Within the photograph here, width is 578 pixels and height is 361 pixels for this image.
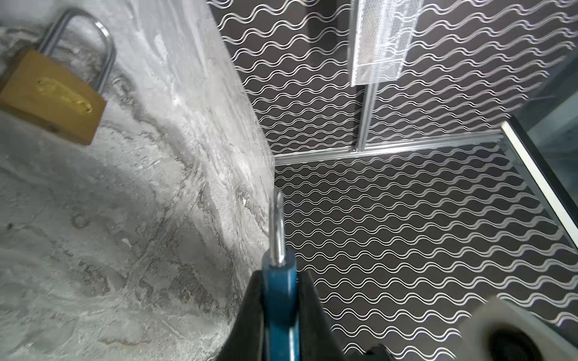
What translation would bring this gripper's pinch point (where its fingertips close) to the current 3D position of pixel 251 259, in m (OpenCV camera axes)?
(-0.089, 0.180, 0.454)

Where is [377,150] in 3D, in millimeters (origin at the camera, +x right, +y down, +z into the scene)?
(415, -75, 896)

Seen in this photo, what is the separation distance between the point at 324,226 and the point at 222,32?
0.688 meters

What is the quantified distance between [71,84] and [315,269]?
0.755 m

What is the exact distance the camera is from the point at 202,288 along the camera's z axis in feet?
1.097

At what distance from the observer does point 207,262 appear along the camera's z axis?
13.86 inches

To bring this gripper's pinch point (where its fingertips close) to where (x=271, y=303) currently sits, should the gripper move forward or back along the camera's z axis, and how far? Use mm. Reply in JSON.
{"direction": "back", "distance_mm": 23}

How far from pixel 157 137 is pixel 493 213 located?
0.991 meters

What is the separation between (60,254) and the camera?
0.527ft

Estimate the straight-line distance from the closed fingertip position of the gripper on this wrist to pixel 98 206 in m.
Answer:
0.201

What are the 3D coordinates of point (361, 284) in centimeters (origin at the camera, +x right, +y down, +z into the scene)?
(25.9, 36.1, 67.5)

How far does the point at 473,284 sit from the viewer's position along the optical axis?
1.981 feet

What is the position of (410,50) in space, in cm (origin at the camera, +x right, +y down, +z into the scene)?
(35.7, -31.0, 56.6)

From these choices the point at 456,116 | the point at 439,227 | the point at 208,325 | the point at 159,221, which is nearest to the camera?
the point at 159,221

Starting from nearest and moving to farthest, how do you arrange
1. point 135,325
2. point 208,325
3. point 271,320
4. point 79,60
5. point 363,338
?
point 271,320 < point 79,60 < point 135,325 < point 208,325 < point 363,338

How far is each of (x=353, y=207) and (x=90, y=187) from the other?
2.579 feet

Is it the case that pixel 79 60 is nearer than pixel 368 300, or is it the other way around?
pixel 79 60

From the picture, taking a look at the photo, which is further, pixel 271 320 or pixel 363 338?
pixel 363 338

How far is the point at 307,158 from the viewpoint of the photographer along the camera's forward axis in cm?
95.8

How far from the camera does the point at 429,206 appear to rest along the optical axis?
746 mm

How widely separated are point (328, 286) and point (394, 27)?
71.0 cm

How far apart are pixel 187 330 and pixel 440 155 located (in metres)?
1.000

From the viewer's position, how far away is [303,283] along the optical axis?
3.19 inches

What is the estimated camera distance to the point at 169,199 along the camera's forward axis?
27.9 cm

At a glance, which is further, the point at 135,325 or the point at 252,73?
the point at 252,73

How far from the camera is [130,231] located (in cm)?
22.0

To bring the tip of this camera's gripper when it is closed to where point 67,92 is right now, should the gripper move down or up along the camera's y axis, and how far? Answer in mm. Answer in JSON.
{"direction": "up", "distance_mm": 108}
